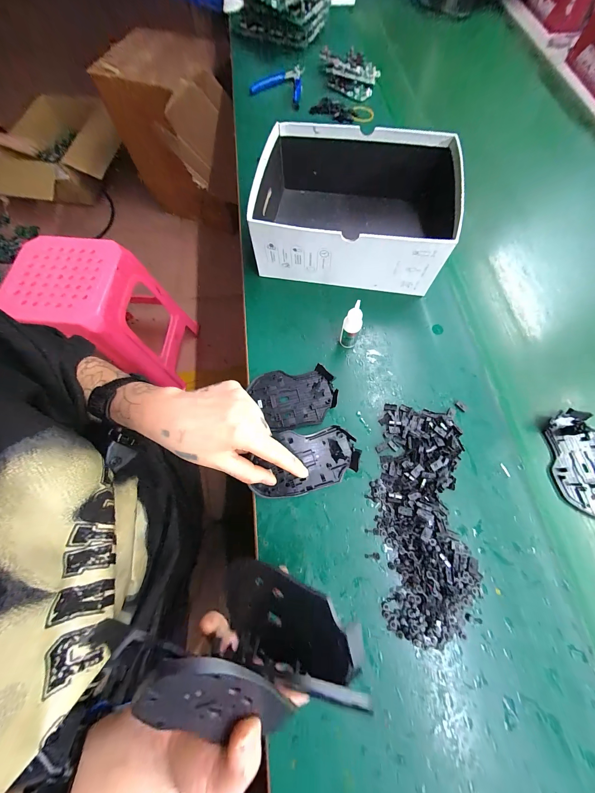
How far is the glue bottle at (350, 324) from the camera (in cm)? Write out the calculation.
Opposite edges: (360, 301), (341, 346)
Physical size: about 5.8 cm
Size in the image = sqrt((360 - 341)^2 + (346 - 301)^2) = 49 px
Focal length: about 270 px
Distance = focal length * physical size / size in the image = 270 * 5.8 / 49 = 32.0 cm
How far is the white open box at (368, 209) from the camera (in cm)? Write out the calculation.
Opposite edges: (246, 208), (463, 208)
Physical size: about 30.1 cm
Size in the image = 463 - 246 = 217 px
Distance = focal length * physical size / size in the image = 270 * 30.1 / 217 = 37.5 cm
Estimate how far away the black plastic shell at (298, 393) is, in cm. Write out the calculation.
Opposite edges: (251, 397), (334, 377)
Physical size: about 10.3 cm
Size in the image = sqrt((334 - 251)^2 + (397 - 377)^2) = 85 px
Distance = focal length * physical size / size in the image = 270 * 10.3 / 85 = 32.7 cm
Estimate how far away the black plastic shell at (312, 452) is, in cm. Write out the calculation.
Opposite edges: (253, 463), (360, 450)
Physical size: about 11.4 cm
Size in the image = sqrt((360 - 253)^2 + (463 - 450)^2) = 108 px
Distance = focal length * physical size / size in the image = 270 * 11.4 / 108 = 28.5 cm
